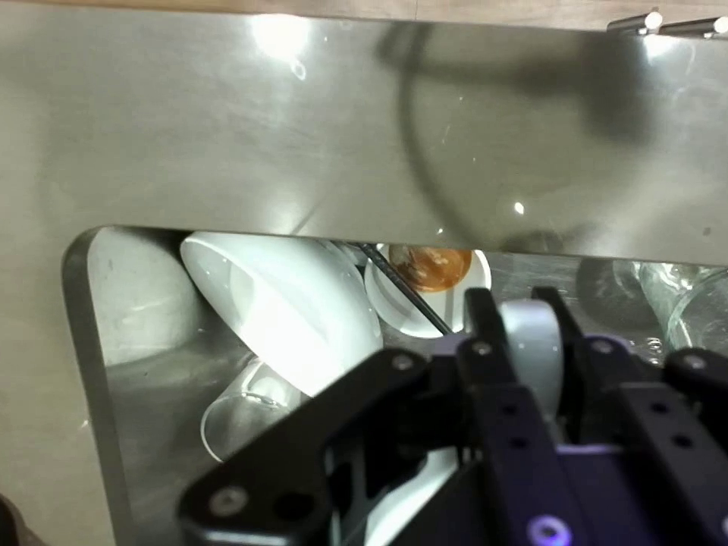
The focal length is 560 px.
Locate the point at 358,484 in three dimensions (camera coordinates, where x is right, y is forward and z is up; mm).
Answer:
(-1, 109, -41)

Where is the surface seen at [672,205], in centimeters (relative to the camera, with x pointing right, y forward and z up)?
(13.3, 23.0, 2.9)

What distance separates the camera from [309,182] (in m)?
0.251

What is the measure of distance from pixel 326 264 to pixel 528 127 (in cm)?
16.0

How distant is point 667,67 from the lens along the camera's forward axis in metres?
0.211

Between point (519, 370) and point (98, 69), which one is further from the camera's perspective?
point (98, 69)

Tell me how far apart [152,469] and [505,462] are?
36.8 centimetres

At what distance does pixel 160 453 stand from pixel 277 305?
16.1cm

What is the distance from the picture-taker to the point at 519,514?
71 mm

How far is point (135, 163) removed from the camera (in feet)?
0.854

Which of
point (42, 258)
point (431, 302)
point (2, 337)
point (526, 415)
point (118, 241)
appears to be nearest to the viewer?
point (526, 415)

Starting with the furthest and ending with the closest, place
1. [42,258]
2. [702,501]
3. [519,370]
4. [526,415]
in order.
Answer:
[42,258]
[519,370]
[526,415]
[702,501]

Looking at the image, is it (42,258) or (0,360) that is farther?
(0,360)

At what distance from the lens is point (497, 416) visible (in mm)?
94

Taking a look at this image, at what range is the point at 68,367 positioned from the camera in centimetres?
30.8

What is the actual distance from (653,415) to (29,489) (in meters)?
0.366

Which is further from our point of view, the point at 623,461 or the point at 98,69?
the point at 98,69

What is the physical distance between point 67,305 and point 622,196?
27.3 cm

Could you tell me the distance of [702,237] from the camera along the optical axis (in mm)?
233

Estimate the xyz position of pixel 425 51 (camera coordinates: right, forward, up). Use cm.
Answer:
(2.5, 22.4, 9.0)

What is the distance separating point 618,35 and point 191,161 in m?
0.187

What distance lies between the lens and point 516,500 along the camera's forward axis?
7.4 centimetres

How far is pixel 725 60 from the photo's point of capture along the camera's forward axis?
207mm
